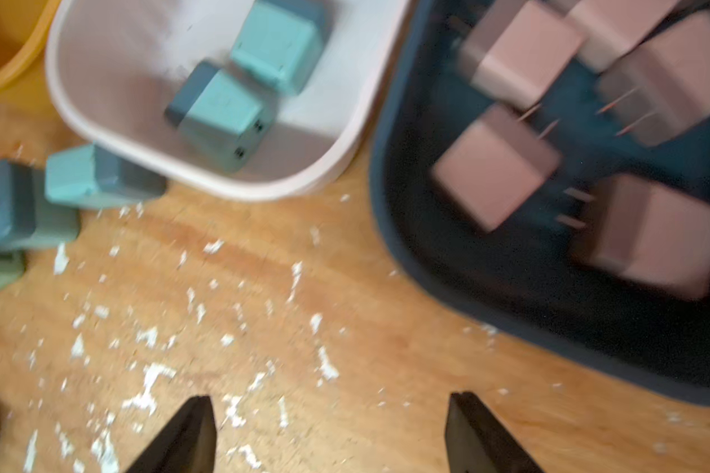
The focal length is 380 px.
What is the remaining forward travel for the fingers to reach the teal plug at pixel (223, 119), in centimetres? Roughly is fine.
Still 14 centimetres.

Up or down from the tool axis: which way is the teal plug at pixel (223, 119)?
The gripper should go up.

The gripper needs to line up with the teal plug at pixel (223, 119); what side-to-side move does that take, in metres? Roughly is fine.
About 0.06 metres to the left, I think.

